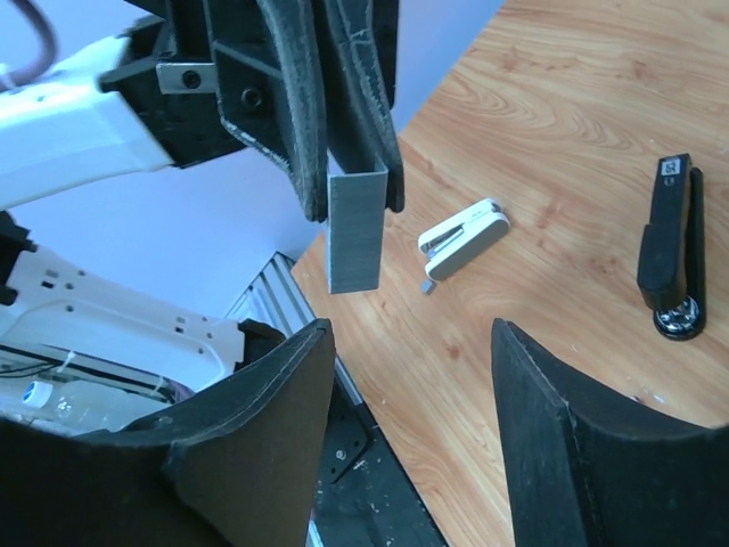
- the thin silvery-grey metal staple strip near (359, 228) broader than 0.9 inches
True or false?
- False.
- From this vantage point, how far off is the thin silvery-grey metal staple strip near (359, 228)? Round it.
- About 4 inches.
